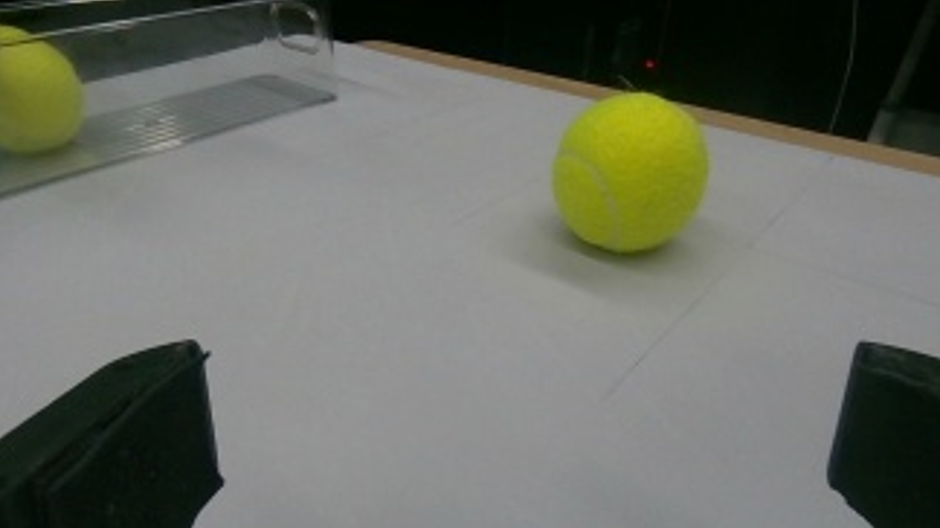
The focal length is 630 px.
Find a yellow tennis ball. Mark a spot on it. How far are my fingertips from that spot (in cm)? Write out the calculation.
Where the fingertips would meet: pixel (518, 381), depth ~ 11.2 cm
Yellow tennis ball: pixel (631, 169), depth ~ 24.5 cm
Ahead = object depth - fingertip depth = 24.5 - 11.2 = 13.3 cm
Right of the fingertips ~ 5.4 cm
Down from the fingertips ~ -7.5 cm
Distance = sqrt(ahead**2 + right**2 + down**2) = sqrt(13.3**2 + 5.4**2 + (-7.5)**2) = 16.2 cm
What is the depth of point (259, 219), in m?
0.312
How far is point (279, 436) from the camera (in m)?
0.195
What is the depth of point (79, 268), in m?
0.273
